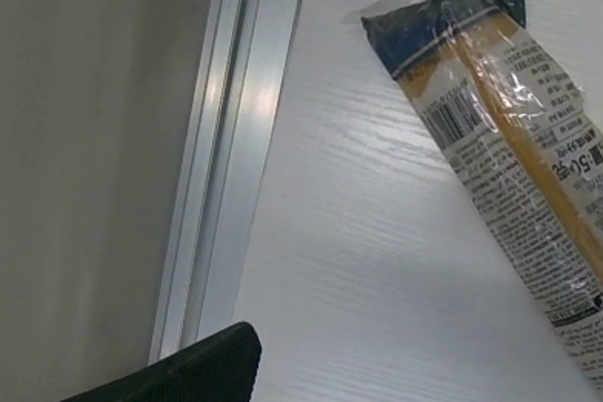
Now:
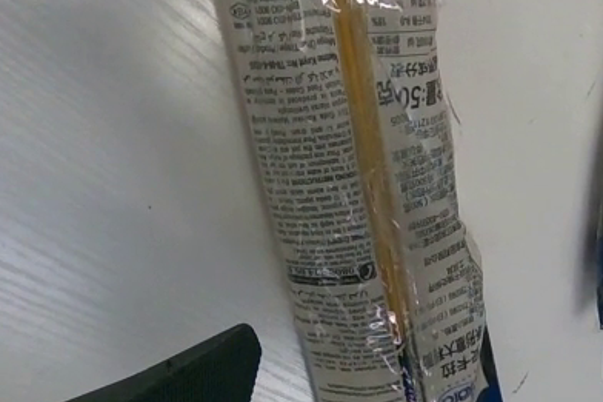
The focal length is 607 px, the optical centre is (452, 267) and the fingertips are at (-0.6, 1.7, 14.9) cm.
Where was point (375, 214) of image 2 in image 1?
[590, 257]
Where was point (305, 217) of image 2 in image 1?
[541, 276]
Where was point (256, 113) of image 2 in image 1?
[487, 219]
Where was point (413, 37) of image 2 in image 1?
[563, 125]
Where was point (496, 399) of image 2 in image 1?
out of view
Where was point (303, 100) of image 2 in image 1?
[508, 199]
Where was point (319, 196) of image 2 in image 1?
[544, 258]
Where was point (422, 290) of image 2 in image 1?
out of view
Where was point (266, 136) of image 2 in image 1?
[498, 231]
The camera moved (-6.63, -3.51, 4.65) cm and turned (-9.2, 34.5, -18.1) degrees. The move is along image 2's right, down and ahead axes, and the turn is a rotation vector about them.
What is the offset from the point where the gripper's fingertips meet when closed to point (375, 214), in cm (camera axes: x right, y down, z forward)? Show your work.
Match in image 1: (590, 257)
Lens distortion: small
Corrected for the turn = (590, 257) rotated by (9.2, -34.5, 18.1) degrees = (229, 139)
Disparity in x = 229 − 375 = -146 px
Pixels from centre = 229 − 452 = -223 px
Depth = (focal length × move right − pixels from centre × move ahead) ÷ disparity = (607 × (-6.63) − (-223) × 4.65) ÷ (-146) = (-4024.41 − (-1036.95)) ÷ (-146) = -2987.46 ÷ (-146) = 20.5 cm
Right of the camera = (x − centre x) × depth ÷ focal length = (375 − 452) × 20.5 ÷ 607 = -2.6 cm
Down from the camera = (y − centre y) × depth ÷ focal length = (214 − 267) × 20.5 ÷ 607 = -1.8 cm
From the fingertips = (right, down, depth) − fingertips = (-2.6, -1.8, 20.5) − (-0.6, 1.7, 14.9) = (-2.0, -3.5, 5.6) cm
Between the fingers? no
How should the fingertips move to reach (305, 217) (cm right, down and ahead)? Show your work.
Match in image 1: (541, 276)
Lens distortion: small
Corrected for the turn = (541, 276) rotated by (9.2, -34.5, 18.1) degrees = (168, 139)
Disparity in x = 168 − 305 = -137 px
Pixels from centre = 168 − 452 = -284 px
Depth = (focal length × move right − pixels from centre × move ahead) ÷ disparity = (607 × (-6.63) − (-284) × 4.65) ÷ (-137) = (-4024.41 − (-1320.6)) ÷ (-137) = -2703.81 ÷ (-137) = 19.7 cm
Right of the camera = (x − centre x) × depth ÷ focal length = (305 − 452) × 19.7 ÷ 607 = -4.8 cm
Down from the camera = (y − centre y) × depth ÷ focal length = (217 − 267) × 19.7 ÷ 607 = -1.6 cm
From the fingertips = (right, down, depth) − fingertips = (-4.8, -1.6, 19.7) − (-0.6, 1.7, 14.9) = (-4.2, -3.3, 4.8) cm
Between the fingers? no
